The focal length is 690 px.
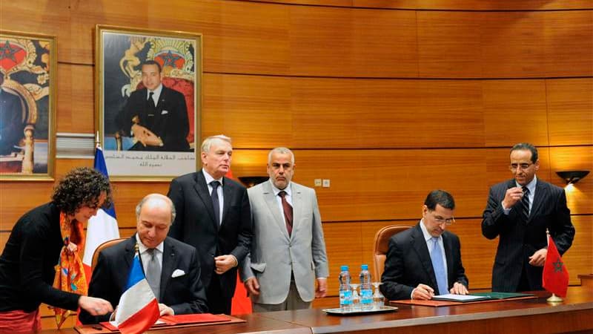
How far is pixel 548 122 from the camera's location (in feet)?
20.9

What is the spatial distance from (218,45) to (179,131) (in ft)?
2.68

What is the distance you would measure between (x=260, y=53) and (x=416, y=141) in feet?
5.26

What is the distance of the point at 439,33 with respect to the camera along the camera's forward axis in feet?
20.7

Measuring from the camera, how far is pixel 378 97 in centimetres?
613

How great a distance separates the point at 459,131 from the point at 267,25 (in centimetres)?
197

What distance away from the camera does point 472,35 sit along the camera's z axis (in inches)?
251

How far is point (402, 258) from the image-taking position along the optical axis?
12.0 ft

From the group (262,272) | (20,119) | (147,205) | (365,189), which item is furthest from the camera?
(365,189)

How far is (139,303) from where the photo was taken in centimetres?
232

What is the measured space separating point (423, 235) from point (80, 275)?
5.85 ft

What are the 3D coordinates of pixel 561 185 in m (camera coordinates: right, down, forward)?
(2.42, 0.17, 6.26)

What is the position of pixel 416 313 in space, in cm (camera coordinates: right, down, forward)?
(50, 61, 285)

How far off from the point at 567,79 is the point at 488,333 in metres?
4.32

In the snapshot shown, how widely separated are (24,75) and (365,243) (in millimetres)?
3064

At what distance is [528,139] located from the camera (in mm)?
6320

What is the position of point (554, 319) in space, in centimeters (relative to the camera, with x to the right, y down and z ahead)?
(111, 65, 295)

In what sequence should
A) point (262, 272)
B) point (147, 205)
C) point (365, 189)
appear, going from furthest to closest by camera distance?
1. point (365, 189)
2. point (262, 272)
3. point (147, 205)

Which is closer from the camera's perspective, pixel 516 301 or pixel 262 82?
pixel 516 301

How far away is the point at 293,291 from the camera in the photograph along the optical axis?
3.99 metres

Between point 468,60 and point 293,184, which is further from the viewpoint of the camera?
point 468,60

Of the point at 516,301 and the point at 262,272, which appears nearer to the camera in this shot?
the point at 516,301

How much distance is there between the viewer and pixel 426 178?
6145 mm
